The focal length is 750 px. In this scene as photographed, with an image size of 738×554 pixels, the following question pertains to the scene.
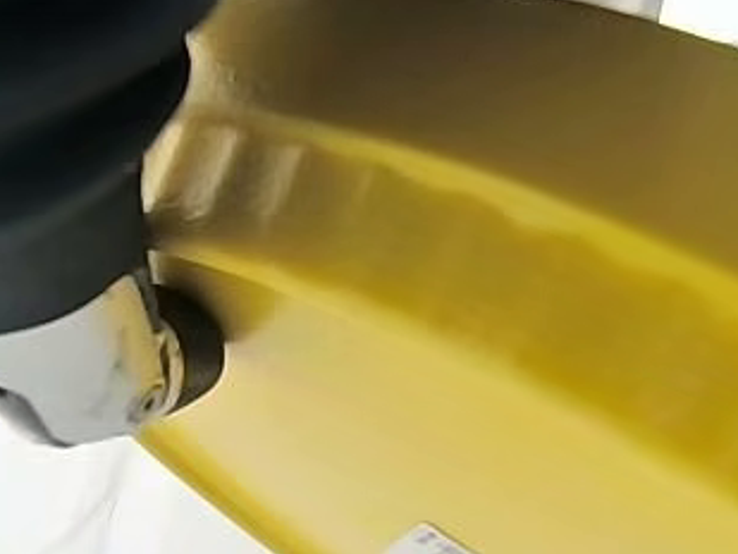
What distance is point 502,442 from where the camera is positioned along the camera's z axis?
10.2 centimetres

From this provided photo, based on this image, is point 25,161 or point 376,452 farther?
point 376,452

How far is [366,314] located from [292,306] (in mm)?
28

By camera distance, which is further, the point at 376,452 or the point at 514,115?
the point at 376,452

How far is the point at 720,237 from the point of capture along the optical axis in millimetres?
65

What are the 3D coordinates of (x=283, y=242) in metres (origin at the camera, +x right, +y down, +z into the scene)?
(-0.009, -0.004, 0.081)

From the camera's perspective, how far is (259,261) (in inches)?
3.23

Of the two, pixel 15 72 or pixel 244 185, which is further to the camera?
pixel 244 185

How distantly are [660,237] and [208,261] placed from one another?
0.05 m

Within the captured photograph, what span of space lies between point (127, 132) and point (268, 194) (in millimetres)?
21

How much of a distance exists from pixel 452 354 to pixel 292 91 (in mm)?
35

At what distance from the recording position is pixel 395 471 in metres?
0.13

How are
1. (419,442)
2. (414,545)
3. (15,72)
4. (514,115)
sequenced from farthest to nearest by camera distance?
(414,545) > (419,442) > (514,115) > (15,72)

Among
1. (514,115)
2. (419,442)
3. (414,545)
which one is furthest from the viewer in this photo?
(414,545)

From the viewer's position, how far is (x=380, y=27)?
0.278 ft

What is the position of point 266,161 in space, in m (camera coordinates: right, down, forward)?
(-0.012, -0.013, 0.083)

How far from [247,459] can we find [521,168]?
116mm

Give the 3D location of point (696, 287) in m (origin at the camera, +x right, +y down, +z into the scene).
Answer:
(0.028, 0.001, 0.064)

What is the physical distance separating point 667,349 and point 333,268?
0.03 metres

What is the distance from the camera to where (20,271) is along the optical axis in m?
0.07

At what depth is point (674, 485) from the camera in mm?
66

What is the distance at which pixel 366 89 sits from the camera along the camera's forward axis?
8.1 cm

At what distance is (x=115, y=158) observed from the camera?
0.210 ft
